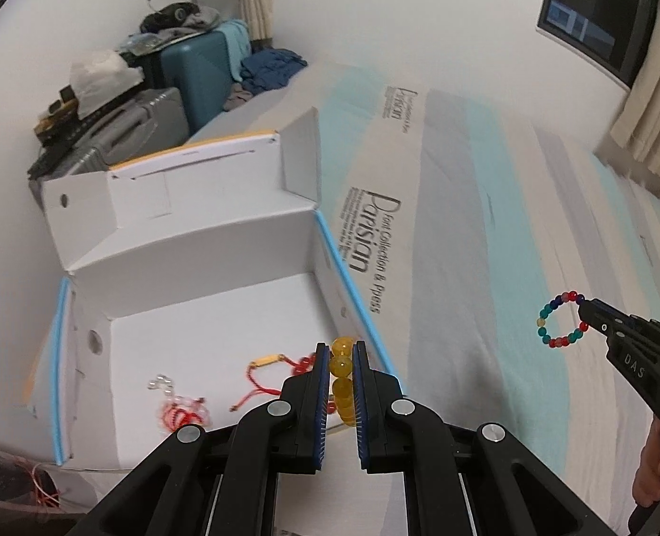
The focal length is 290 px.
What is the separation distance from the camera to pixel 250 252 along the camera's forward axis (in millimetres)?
358

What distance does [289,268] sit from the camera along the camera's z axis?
40.6 cm

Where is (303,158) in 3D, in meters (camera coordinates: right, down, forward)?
(-0.036, -0.149, 0.376)

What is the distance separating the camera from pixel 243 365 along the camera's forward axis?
0.334 metres

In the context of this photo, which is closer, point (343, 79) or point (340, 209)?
point (340, 209)

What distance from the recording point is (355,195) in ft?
1.805

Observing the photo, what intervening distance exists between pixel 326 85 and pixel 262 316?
83.0 centimetres

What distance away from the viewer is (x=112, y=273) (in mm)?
290

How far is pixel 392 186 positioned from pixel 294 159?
0.236 m

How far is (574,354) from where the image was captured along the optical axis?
357 mm

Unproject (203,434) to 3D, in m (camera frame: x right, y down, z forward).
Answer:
(-0.033, 0.042, 0.061)

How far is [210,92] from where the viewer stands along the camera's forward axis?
2.422ft

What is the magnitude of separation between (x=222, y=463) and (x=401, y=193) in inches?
22.45

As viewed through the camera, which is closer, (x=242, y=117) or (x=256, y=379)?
(x=256, y=379)

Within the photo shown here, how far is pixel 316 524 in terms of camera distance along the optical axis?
22.6 cm

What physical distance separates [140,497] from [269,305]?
0.353 m

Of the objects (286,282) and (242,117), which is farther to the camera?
(242,117)

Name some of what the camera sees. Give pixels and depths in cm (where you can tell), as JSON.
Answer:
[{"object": "amber bead bracelet", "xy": [342, 381]}, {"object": "open white box", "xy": [190, 276], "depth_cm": 34.8}, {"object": "gold bar", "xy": [267, 361], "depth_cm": 33.4}, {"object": "clear bead string", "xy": [164, 386]}]
